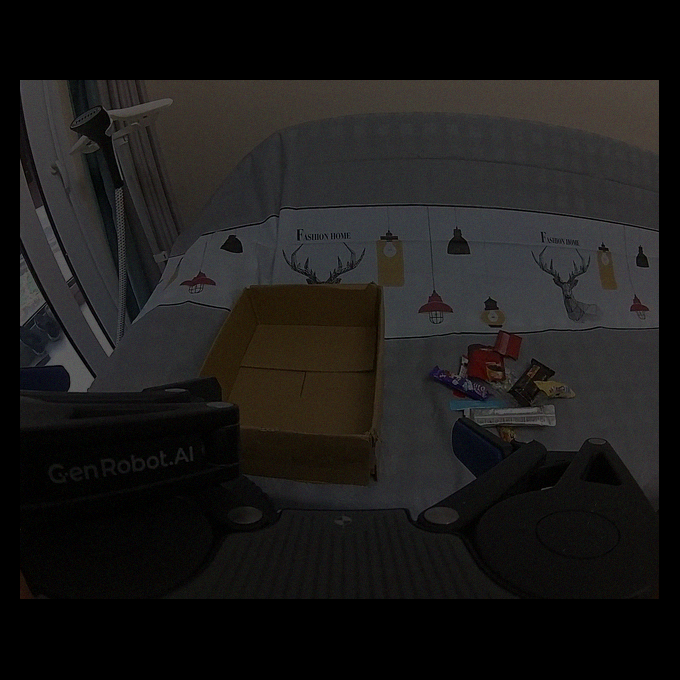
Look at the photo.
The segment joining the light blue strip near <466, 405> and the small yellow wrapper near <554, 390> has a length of 180 mm.
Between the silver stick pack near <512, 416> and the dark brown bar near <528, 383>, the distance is 79 mm.
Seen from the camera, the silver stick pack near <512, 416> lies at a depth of 504 mm.
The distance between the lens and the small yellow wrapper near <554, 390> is 519 mm.
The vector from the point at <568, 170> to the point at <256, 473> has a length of 1013 mm.
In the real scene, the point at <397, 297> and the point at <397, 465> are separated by 388 mm, point to point.
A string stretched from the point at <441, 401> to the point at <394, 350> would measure 164 mm.
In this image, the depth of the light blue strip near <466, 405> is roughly 549 mm.
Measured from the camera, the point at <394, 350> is 688 mm away.
